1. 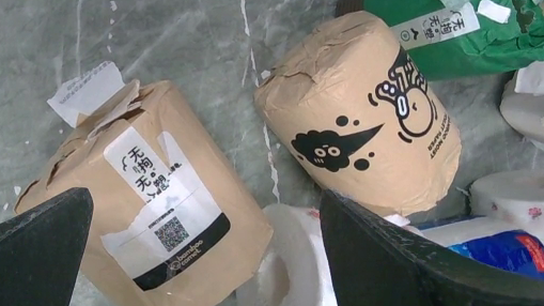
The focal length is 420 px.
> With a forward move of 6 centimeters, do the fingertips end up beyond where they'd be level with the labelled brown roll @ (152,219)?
Yes.
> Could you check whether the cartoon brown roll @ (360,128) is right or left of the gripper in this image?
Right.
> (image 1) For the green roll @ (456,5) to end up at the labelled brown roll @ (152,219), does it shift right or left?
Left.
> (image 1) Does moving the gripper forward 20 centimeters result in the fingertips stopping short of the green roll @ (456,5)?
No.
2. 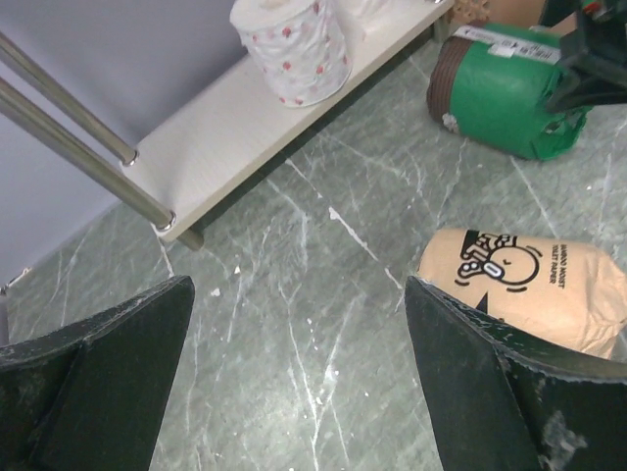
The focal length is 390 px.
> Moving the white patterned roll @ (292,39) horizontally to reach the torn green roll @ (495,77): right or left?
Right.
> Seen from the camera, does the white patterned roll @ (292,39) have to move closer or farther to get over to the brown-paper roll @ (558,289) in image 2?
Closer.
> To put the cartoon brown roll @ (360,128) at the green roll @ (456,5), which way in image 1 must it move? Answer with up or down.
Up.
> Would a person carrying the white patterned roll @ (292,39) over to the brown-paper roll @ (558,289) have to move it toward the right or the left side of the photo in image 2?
Right.
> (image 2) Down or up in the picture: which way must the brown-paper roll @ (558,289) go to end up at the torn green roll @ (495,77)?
Up.
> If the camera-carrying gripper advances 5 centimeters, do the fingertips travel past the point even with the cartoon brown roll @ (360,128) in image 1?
No.
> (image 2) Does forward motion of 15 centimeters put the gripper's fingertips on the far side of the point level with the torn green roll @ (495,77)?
No.
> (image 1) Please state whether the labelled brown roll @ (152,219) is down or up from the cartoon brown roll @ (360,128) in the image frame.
Down.
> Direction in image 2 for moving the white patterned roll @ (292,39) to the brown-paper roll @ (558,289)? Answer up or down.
Down.
